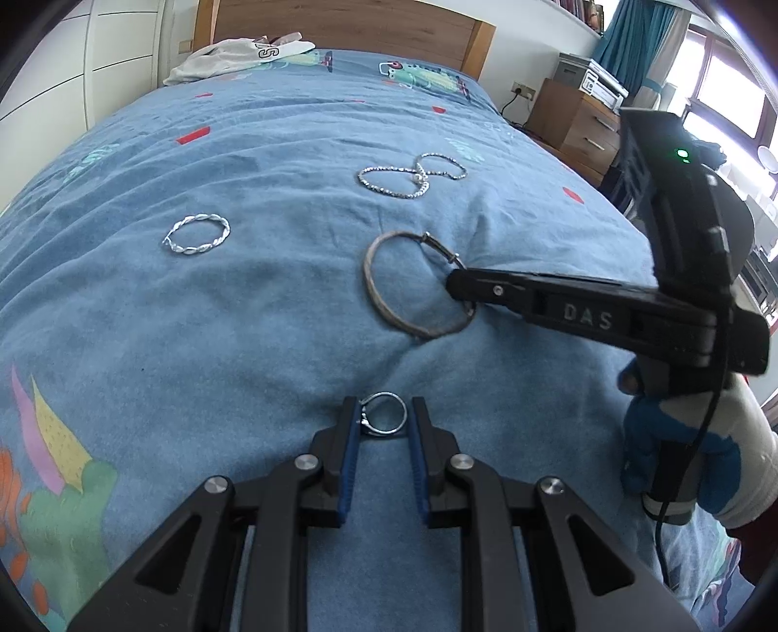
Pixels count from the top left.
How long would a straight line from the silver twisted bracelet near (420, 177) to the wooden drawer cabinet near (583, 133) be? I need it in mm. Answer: 1722 millimeters
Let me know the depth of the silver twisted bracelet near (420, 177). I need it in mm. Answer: 235 millimeters
